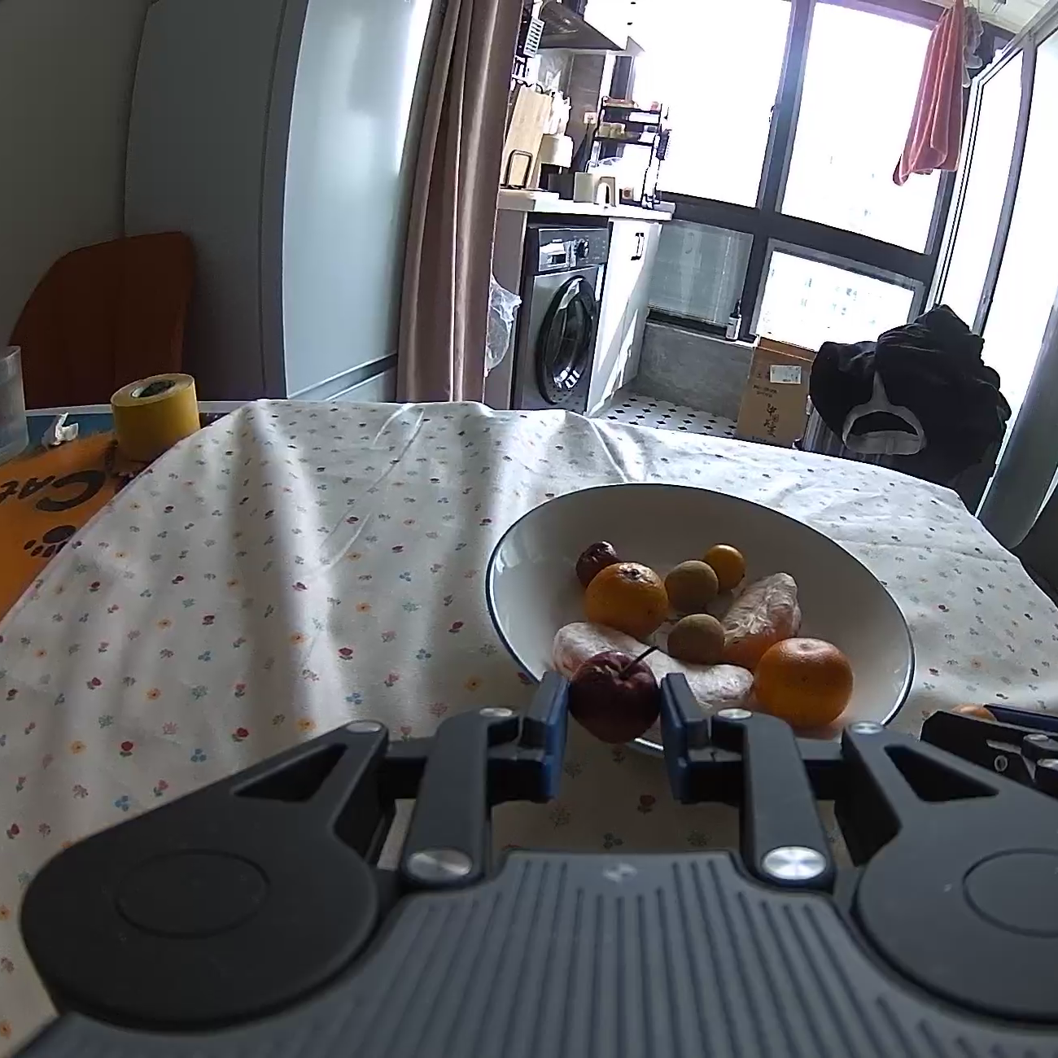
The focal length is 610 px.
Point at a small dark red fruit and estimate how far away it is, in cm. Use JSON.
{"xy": [613, 688], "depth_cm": 13.9}
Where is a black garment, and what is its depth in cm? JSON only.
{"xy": [929, 365], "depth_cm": 107.5}
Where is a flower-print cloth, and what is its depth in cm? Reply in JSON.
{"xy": [287, 578], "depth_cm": 27.4}
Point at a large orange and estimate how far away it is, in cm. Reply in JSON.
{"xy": [802, 677], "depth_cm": 23.8}
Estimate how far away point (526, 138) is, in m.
1.421
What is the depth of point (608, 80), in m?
2.228
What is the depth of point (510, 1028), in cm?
3.7
